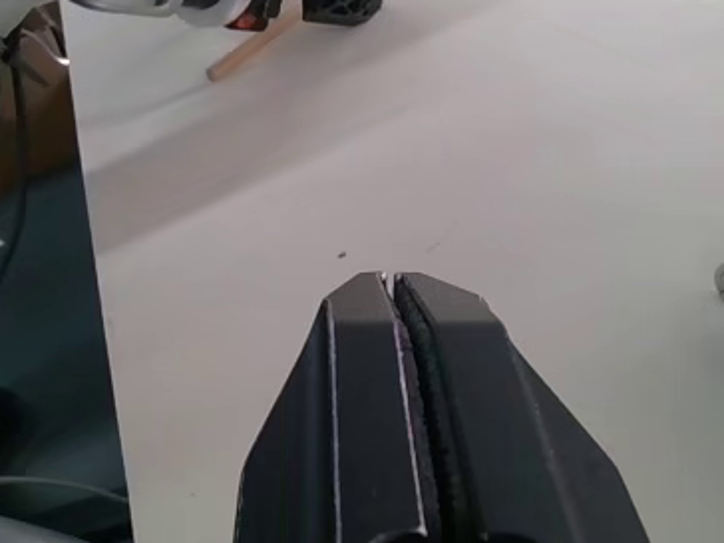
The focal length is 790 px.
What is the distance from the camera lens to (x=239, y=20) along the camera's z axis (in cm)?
42.3

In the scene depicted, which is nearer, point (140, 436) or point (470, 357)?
point (470, 357)

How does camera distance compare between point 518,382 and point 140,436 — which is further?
point 140,436

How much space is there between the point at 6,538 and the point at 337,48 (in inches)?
13.07

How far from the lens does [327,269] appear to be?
33.5 centimetres

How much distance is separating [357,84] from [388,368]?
1.211ft

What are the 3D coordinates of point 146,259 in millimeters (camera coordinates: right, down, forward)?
(-97, -5, 346)

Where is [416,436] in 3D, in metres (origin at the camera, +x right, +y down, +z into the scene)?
(0.005, 0.014, 0.069)

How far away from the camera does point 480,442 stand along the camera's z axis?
0.217 feet

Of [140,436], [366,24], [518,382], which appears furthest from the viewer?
[366,24]

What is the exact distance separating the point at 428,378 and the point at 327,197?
29.6 cm

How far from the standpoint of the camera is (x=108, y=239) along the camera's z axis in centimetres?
35.5

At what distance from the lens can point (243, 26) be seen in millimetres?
438

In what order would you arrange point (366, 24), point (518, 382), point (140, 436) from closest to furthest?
1. point (518, 382)
2. point (140, 436)
3. point (366, 24)

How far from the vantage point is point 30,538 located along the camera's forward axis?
16.82 inches

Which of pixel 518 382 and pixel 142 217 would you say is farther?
pixel 142 217

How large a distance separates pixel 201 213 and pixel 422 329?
297 mm

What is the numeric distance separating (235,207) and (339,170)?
0.053 meters

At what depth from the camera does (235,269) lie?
0.339 metres

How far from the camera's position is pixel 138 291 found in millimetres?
333

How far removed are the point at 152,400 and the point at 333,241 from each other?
4.13 inches

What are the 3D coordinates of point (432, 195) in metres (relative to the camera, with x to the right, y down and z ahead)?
(0.032, -0.034, 0.361)

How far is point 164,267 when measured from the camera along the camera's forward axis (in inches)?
13.46
